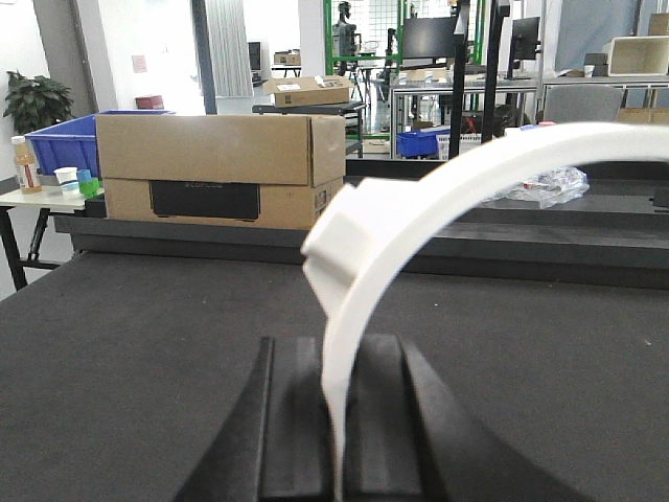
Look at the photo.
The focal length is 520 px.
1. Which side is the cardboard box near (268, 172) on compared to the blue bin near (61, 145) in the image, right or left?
right
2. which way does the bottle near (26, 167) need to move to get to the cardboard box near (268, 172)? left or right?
right
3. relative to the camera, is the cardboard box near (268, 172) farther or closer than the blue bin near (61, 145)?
closer
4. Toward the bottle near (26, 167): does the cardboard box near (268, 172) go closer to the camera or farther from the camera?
farther
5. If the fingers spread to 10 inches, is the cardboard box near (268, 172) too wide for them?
no
